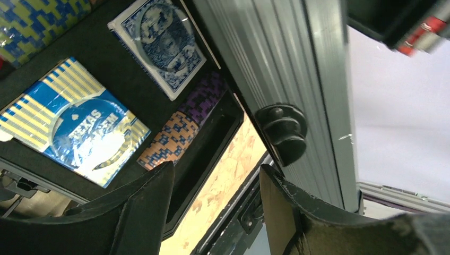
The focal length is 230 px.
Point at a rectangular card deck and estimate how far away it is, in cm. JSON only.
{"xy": [66, 118], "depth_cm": 16.7}
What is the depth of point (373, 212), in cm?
69.9
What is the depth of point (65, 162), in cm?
17.3
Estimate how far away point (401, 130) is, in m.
0.563
